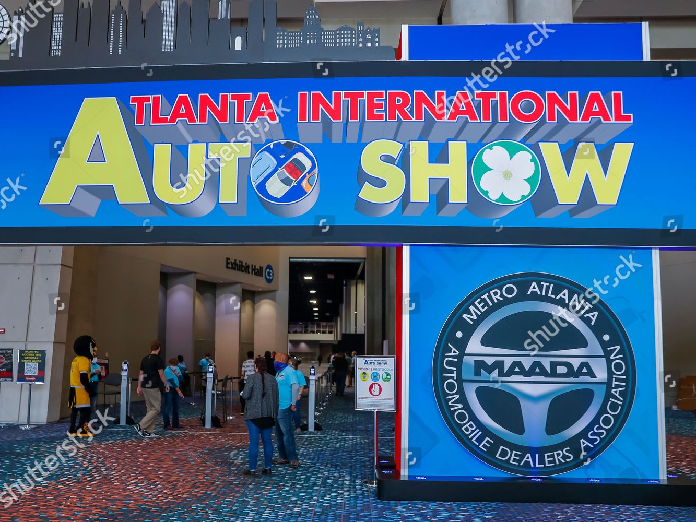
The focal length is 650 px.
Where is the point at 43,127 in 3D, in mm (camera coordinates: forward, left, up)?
(7507, 3546, 1560)

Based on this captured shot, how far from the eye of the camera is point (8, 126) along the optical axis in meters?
7.58

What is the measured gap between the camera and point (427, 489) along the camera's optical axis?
6.29 m

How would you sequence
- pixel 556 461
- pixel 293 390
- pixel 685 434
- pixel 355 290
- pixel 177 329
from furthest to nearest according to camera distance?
pixel 355 290 > pixel 177 329 > pixel 685 434 > pixel 293 390 > pixel 556 461

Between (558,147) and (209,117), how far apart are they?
153 inches

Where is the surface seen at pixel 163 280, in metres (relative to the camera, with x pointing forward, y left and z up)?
(20.68, 5.91, -0.63)

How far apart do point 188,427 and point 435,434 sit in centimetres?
617

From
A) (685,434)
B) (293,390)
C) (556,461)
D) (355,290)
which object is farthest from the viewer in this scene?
(355,290)

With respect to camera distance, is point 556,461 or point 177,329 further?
point 177,329

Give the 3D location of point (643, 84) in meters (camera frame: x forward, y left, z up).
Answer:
(7.10, -3.23, 1.93)

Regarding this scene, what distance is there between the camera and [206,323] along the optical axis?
23.1 m

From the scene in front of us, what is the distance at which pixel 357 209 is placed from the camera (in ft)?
23.0

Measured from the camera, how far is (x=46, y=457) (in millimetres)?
8239

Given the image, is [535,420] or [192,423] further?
[192,423]

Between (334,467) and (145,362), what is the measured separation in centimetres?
442

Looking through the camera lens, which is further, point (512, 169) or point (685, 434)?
point (685, 434)

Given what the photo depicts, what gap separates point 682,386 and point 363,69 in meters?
14.4

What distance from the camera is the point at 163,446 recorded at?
30.4ft

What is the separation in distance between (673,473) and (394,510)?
125 inches

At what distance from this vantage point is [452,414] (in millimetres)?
6676

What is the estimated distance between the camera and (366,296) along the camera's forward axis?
27412 mm

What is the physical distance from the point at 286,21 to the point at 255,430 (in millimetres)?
10220

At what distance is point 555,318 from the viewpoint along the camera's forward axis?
6.77m
